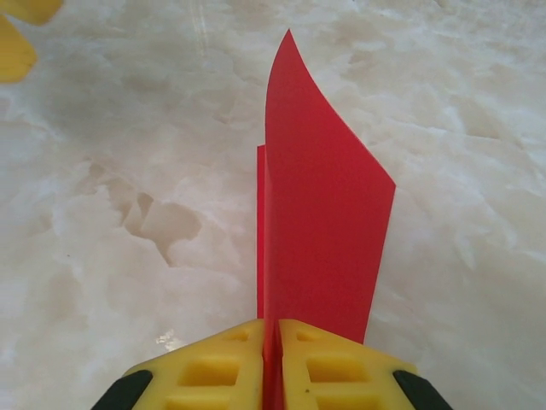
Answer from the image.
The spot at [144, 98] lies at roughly 210 millimetres from the camera.
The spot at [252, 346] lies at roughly 74 millimetres from the camera.
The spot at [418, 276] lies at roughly 150 millimetres from the camera.
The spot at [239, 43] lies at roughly 248 millimetres from the camera.
